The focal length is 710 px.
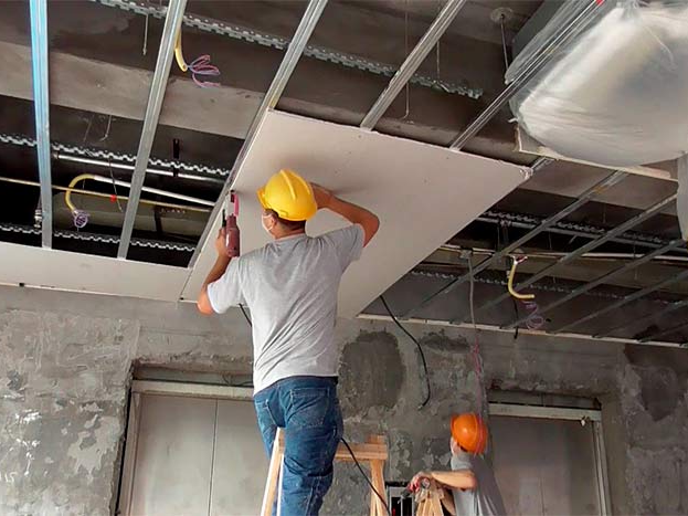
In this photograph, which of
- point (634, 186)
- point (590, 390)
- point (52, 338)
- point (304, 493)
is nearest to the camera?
point (304, 493)

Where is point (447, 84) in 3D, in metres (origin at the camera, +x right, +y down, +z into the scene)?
(0.31, -0.52, 2.12)

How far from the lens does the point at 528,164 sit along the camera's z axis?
7.80 feet

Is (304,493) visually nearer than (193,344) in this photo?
Yes

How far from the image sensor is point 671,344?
14.8 feet

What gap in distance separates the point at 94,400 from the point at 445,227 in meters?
1.87

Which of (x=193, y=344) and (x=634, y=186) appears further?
(x=193, y=344)

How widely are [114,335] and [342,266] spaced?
1732mm

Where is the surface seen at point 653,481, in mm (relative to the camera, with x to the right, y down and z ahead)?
(1839, 1326, 4191)

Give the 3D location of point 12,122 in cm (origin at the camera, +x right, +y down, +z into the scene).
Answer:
(-120, -49, 257)

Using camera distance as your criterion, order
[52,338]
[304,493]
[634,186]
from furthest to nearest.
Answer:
[52,338]
[634,186]
[304,493]

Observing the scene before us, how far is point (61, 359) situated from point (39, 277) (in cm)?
41

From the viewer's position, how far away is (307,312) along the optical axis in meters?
2.14

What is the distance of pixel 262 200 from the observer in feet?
7.50

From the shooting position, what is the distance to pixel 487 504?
127 inches

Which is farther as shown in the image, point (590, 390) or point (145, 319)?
point (590, 390)

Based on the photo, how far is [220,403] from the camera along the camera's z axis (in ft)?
12.4

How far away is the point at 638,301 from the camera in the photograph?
414 cm

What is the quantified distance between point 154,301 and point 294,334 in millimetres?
1746

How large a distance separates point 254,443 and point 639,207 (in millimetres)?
2245

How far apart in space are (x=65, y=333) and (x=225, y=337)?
2.54 feet

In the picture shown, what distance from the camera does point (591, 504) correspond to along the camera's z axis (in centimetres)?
429

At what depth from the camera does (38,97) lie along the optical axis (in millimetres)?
2027
